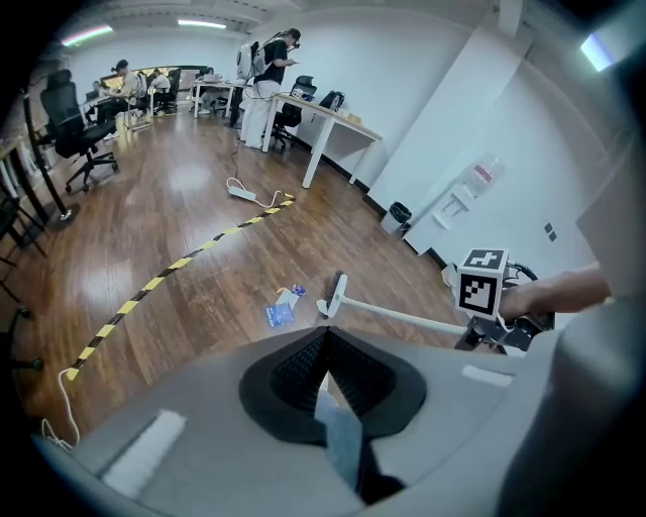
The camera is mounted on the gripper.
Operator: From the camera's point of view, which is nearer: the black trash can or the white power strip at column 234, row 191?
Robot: white power strip
